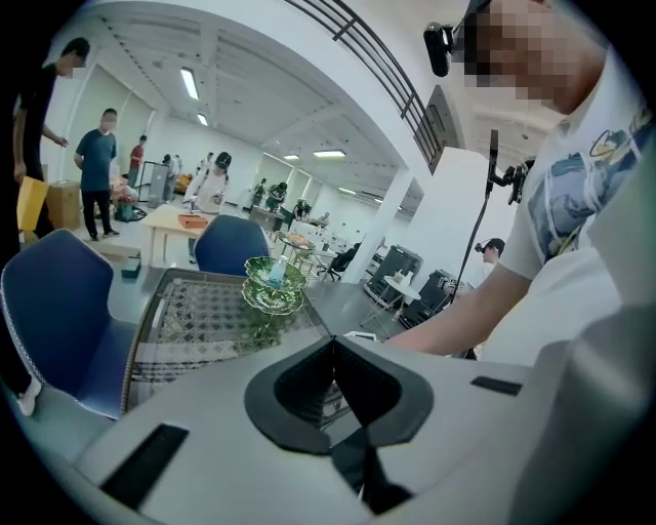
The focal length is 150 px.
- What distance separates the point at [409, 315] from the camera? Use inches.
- The depth is 90.8 inches.
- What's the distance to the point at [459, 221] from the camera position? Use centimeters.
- Maybe 243.1 centimeters.
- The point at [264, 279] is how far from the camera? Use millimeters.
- About 455 millimeters.
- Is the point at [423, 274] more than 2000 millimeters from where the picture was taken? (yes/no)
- Yes.
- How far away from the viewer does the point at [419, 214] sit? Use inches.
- That's 119.8 inches.
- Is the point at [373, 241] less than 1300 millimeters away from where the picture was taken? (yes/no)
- No.
